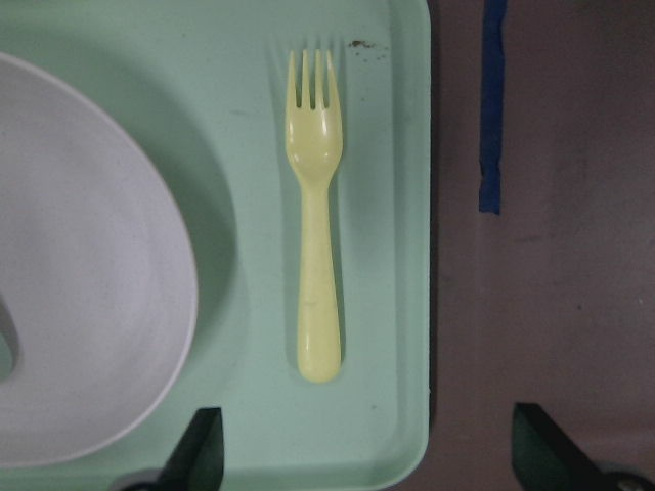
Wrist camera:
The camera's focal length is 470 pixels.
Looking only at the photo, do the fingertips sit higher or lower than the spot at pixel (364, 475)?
The fingertips are higher in the photo.
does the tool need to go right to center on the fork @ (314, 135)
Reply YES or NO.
NO
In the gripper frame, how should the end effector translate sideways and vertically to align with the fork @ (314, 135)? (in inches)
Move the gripper 0.7 in to the left and 4.0 in up.
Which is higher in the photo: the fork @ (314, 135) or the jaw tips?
The fork @ (314, 135) is higher in the photo.
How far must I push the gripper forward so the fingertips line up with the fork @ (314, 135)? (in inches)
Close to 2.2 in.
